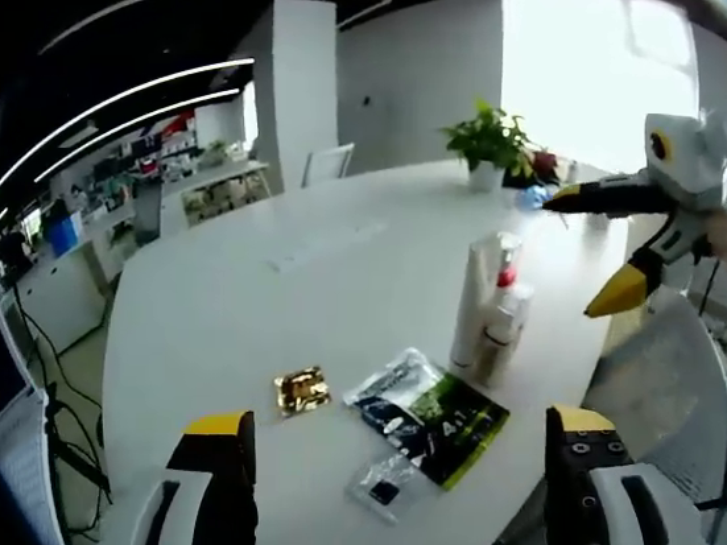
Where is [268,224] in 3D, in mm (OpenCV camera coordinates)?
(-290, -146, 809)

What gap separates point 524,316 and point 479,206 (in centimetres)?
68.3

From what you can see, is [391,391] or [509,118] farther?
[509,118]

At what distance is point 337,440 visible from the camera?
25.6cm

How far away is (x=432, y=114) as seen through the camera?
2.292 meters

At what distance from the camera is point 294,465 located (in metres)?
0.231

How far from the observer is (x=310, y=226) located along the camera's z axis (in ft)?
2.515

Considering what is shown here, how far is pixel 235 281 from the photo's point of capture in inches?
21.50

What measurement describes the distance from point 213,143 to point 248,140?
71.6cm

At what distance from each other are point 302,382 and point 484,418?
0.221 m

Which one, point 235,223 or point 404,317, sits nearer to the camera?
point 404,317

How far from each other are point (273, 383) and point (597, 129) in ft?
7.866

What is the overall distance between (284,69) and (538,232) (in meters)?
2.542

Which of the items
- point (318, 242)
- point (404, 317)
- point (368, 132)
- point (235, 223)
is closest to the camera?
point (404, 317)

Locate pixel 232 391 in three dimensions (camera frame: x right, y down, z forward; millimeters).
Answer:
(-176, 151, 316)

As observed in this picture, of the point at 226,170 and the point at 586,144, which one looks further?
the point at 226,170

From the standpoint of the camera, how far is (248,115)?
4.497 metres

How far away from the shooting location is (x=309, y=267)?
1.864 ft

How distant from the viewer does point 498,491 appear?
0.594ft

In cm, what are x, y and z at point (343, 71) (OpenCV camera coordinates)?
(-29.6, -238.8, 269.8)

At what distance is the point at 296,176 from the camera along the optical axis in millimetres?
2643

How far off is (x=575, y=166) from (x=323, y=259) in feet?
5.227

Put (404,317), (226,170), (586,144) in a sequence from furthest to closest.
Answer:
(226,170) → (586,144) → (404,317)
